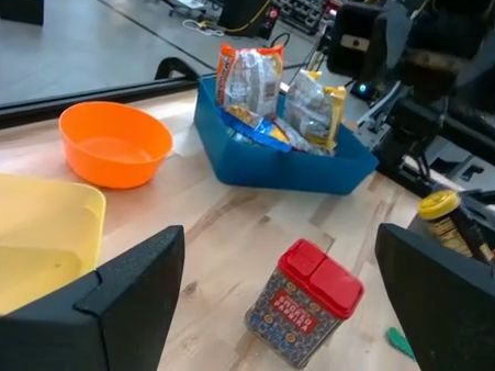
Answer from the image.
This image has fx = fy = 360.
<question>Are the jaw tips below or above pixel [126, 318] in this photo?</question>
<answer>The jaw tips appear above pixel [126, 318] in the photo.</answer>
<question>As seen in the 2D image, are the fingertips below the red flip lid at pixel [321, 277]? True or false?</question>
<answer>False.</answer>
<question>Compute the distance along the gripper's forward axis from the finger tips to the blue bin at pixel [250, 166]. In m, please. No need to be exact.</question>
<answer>Close to 0.33 meters.</answer>
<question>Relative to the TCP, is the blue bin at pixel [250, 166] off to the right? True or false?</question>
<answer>False.</answer>
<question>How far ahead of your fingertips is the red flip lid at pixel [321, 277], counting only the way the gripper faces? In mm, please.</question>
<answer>About 130 millimeters along the axis.</answer>
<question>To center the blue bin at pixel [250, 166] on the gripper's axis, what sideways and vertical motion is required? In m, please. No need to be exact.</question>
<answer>The gripper should go 0.01 meters to the left and 0.09 meters down.</answer>
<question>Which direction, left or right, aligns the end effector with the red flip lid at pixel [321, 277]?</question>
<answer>The answer is right.</answer>
